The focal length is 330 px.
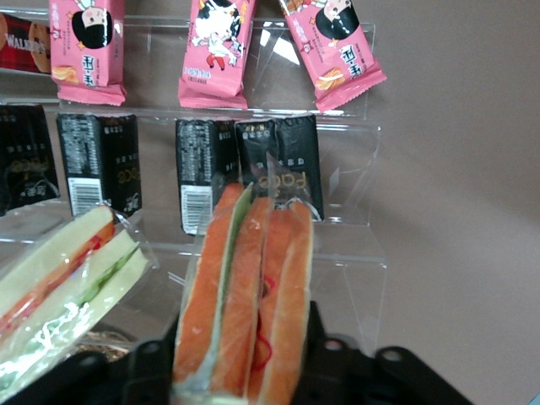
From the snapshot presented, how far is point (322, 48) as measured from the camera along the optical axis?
0.245 meters

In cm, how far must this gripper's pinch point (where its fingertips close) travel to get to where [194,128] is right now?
10.8

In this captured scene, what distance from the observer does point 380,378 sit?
0.097 meters

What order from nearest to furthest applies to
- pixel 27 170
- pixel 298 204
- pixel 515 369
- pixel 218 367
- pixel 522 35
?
pixel 218 367, pixel 298 204, pixel 27 170, pixel 522 35, pixel 515 369

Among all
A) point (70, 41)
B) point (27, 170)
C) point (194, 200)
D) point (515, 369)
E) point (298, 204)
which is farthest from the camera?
point (515, 369)

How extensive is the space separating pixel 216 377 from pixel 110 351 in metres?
0.367

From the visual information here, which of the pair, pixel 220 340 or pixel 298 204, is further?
pixel 298 204

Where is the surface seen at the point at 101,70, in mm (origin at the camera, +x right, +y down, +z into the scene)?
(-139, -107, 261)

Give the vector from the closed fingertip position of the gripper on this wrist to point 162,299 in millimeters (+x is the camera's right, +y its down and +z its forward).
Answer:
(-121, 61, 227)

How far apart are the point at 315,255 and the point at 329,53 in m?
0.198

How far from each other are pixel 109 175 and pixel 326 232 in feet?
0.726

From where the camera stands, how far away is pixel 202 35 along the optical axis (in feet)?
0.813

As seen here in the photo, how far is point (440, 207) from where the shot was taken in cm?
33.4

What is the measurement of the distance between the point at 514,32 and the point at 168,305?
1.469 ft

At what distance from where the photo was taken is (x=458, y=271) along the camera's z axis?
0.349m

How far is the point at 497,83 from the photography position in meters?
0.302

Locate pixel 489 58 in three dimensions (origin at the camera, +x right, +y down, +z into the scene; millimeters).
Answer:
(199, -133, 297)

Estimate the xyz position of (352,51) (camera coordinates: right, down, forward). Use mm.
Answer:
(59, -114, 244)

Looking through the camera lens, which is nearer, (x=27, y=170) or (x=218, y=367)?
(x=218, y=367)

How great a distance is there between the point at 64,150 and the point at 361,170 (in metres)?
0.254

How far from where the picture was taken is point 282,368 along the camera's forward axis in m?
0.099

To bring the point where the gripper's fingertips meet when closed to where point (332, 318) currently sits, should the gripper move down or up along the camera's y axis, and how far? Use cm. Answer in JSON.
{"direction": "down", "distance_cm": 7.9}

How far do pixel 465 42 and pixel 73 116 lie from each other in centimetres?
32.6

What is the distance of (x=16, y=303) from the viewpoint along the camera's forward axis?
159 mm

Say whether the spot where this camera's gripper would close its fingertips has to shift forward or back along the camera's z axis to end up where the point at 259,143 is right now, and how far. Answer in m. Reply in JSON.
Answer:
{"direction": "forward", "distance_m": 0.056}

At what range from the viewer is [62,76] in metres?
0.264

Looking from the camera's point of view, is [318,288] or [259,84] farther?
[318,288]
